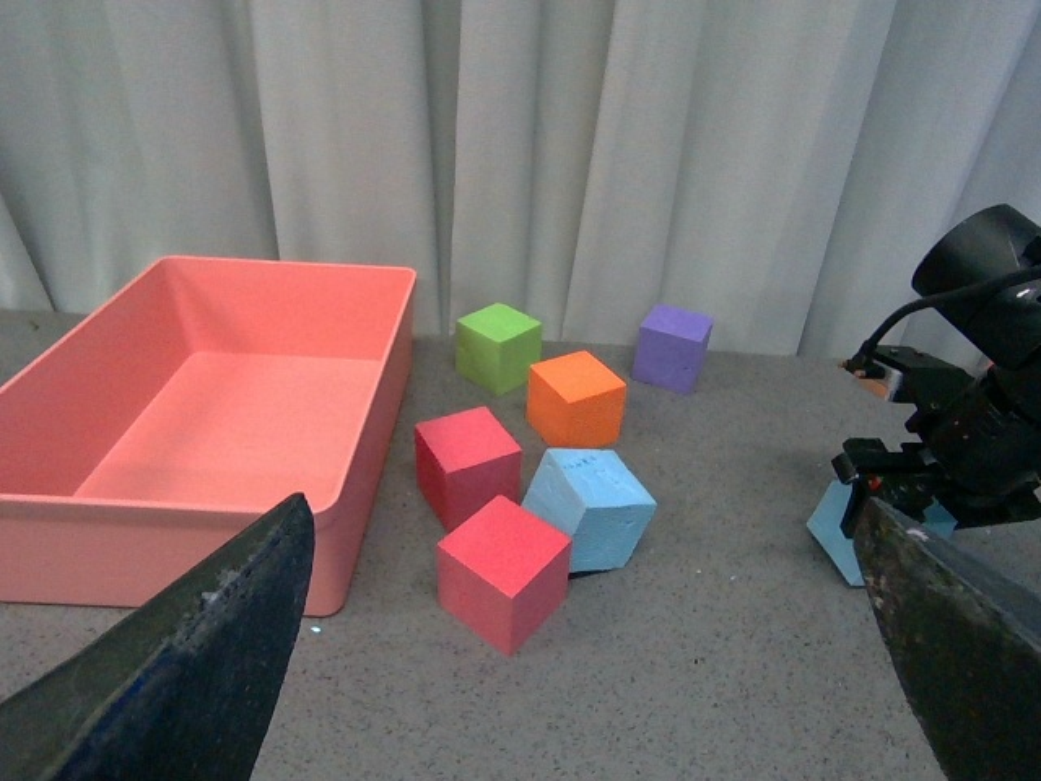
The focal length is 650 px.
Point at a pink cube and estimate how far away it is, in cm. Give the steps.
Pixel: (505, 562)
Edge pixels: (463, 621), (541, 520)
Size in the image = sqrt((541 - 463)^2 + (621 - 520)^2) = 128 px
Real size ≈ 7.8 cm
Distance = focal length * real size / size in the image = 650 * 7.8 / 128 = 39.6 cm
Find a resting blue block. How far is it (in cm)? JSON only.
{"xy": [825, 521], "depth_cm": 45.8}
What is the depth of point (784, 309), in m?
0.693
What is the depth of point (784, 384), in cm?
68.2
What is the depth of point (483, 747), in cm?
34.3
